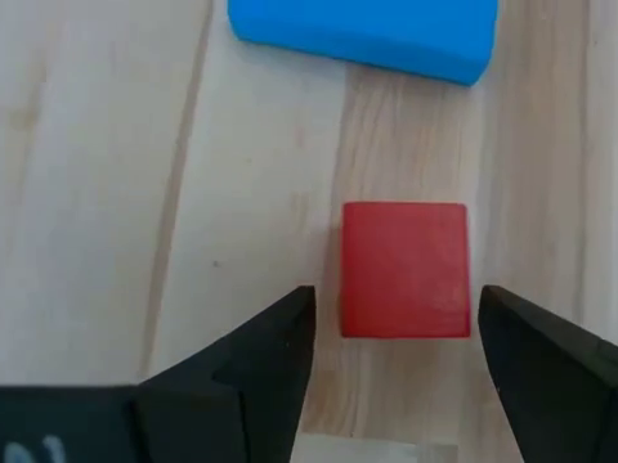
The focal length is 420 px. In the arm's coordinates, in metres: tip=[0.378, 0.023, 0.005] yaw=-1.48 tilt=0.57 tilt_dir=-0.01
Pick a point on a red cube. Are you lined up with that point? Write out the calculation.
Red cube: pixel (406, 269)
Going straight down, the gripper lands at: (402, 306)
Offset right in the picture ≈ -0.001 m
Offset up in the picture ≈ 0.007 m
Picture right, in the arm's axes = (cos(yaw), sin(yaw)) = (cos(-1.48), sin(-1.48)) = (0.091, -0.996)
Picture up, in the arm's axes = (-sin(yaw), cos(yaw)) = (0.996, 0.091)
Move = offset right × picture right + offset up × picture up = -0.001 × (0.091, -0.996) + 0.007 × (0.996, 0.091) = (0.007, 0.002) m
Target = tip + move = (0.378, 0.023) + (0.007, 0.002) = (0.385, 0.025) m
Length of the move = √(0.007² + 0.002²) = 0.007 m
Lined up (within 0.02 m)? 0.007 < 0.02, so yes
